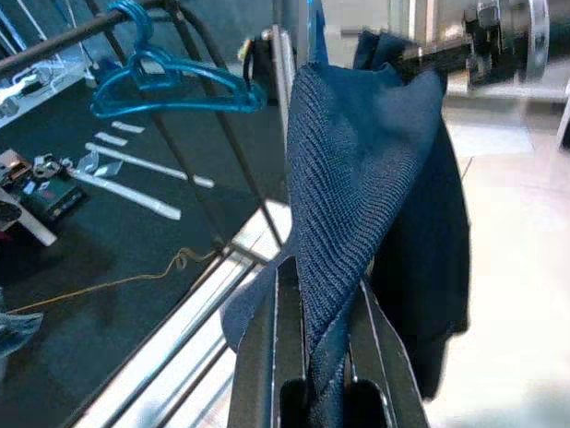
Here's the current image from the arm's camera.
Say the depth of the point at (349,253). (Unit: cm) Format: JSON
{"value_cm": 7.8}
What depth would a depth sensor at the camera report for the point at (259,393) (cm)? Format: JSON
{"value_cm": 6.2}
what is distance of the point at (512,65) to the camera
(Unit: cm) Format: JSON
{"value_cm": 29.1}
Distance of the point at (361,319) from camera < 20cm? Format: JSON
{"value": true}
In terms of distance to the camera, which is greater: the point at (305,250) or the point at (84,27)? Format: JSON
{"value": "point at (84,27)"}
what depth is the point at (474,30) at
(Unit: cm) Format: JSON
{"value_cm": 29.4}
